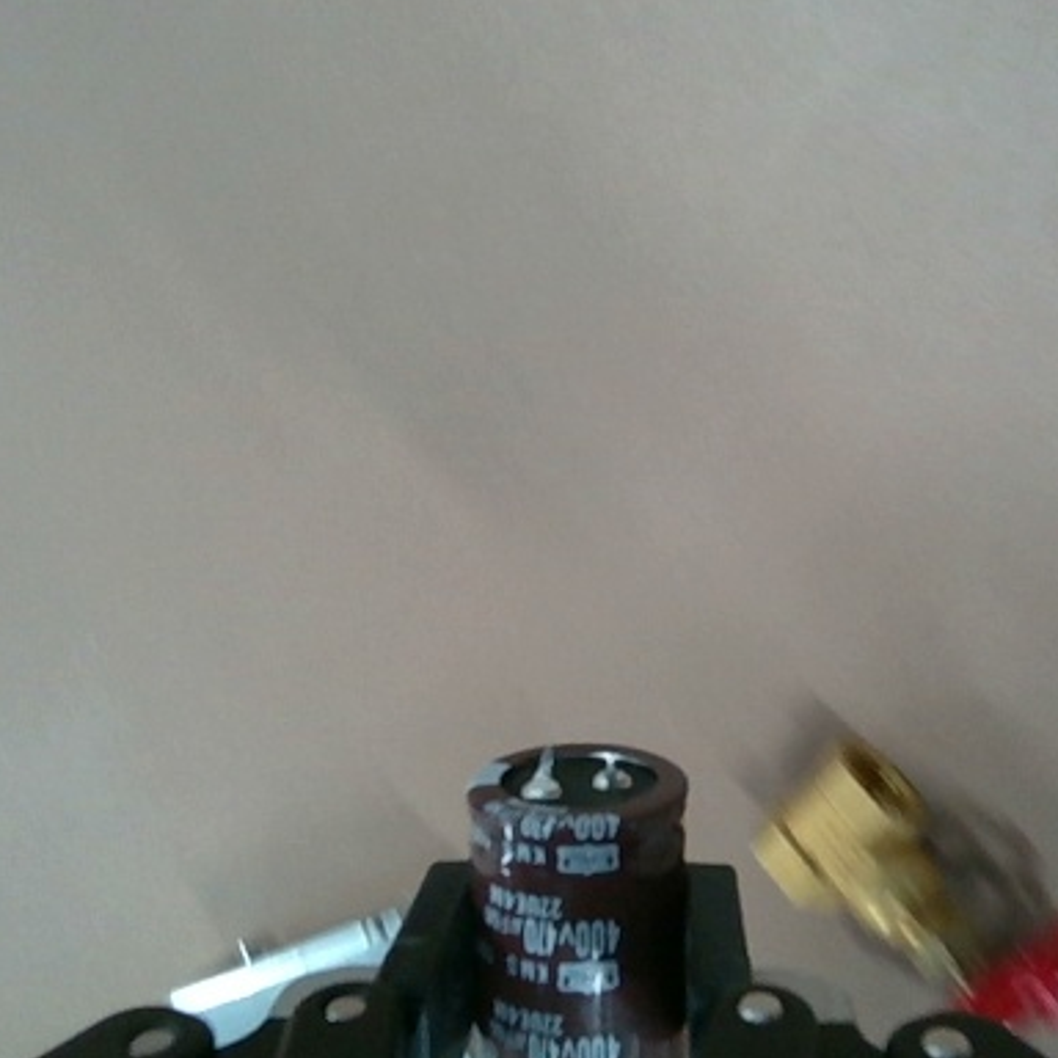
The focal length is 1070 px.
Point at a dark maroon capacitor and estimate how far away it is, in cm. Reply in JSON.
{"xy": [577, 836], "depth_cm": 13.2}
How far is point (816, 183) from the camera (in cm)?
24.5
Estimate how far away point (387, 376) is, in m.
0.295
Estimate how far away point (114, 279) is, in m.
0.322
